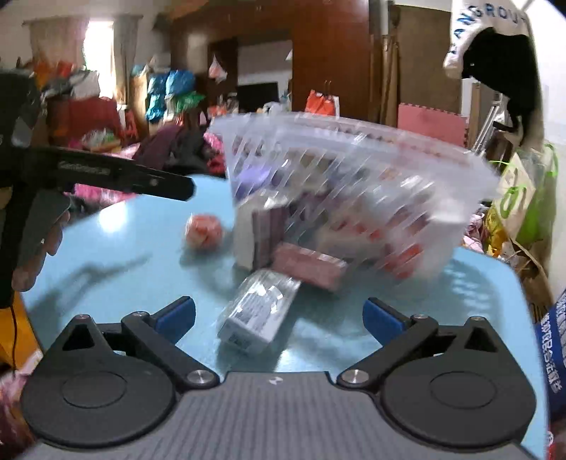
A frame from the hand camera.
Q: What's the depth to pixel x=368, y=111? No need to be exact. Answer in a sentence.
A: From where the picture was taken, pixel x=368, y=111 is about 210cm away.
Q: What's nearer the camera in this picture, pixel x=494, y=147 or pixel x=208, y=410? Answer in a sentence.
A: Of pixel x=494, y=147 and pixel x=208, y=410, nearest the camera position is pixel x=208, y=410.
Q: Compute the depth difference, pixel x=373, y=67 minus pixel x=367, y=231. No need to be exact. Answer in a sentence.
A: The difference in camera distance, pixel x=373, y=67 minus pixel x=367, y=231, is 174cm.
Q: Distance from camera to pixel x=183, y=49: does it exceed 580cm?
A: no
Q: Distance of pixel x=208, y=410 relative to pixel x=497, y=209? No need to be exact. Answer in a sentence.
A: In the real scene, pixel x=497, y=209 and pixel x=208, y=410 are separated by 111cm, point to point.
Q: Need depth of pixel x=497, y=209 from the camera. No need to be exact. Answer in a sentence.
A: Pixel x=497, y=209 lies at roughly 75cm from the camera.
